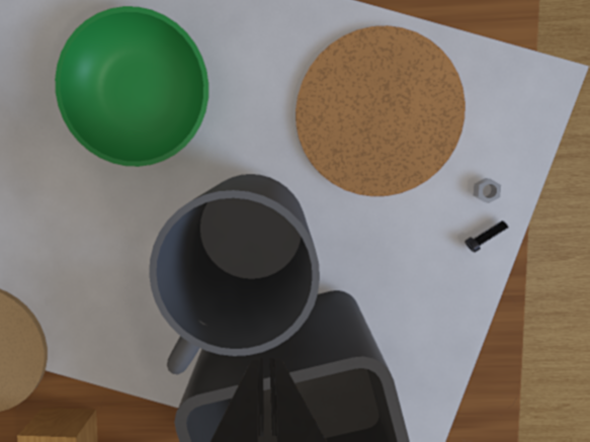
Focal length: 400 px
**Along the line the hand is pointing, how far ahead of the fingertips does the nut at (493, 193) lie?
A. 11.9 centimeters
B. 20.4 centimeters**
A

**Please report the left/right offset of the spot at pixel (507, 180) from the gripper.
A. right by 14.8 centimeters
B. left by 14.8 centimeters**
A

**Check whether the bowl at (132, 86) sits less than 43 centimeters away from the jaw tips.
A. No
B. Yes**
B

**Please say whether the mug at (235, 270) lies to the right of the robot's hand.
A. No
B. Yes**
A

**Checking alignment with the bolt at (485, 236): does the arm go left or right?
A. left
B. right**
B

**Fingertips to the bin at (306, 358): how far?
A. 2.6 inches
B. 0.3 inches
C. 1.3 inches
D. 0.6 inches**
A

